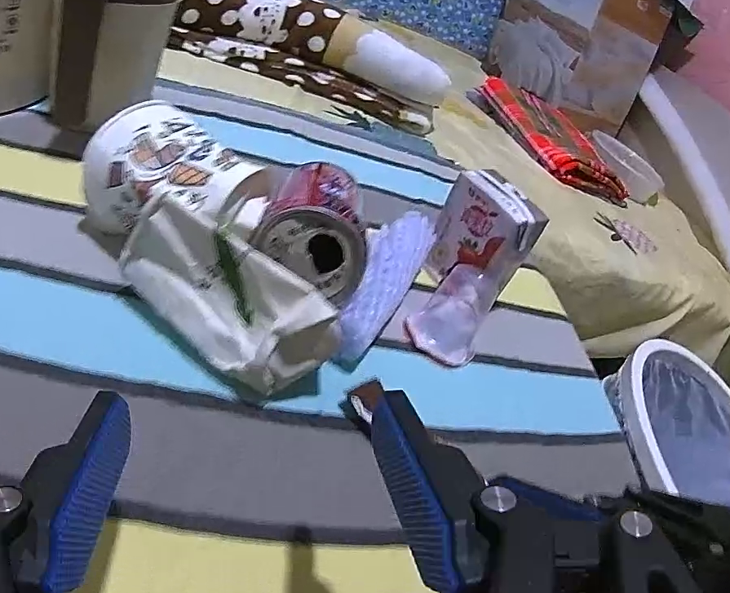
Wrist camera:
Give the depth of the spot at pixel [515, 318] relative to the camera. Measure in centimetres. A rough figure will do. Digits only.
33
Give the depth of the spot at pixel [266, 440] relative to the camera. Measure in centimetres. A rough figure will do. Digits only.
19
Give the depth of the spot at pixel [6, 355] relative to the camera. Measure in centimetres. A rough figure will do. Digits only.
16
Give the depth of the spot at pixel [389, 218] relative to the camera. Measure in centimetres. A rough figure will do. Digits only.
35
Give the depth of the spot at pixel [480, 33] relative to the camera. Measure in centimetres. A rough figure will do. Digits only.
143
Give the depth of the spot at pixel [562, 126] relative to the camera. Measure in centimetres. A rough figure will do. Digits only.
106
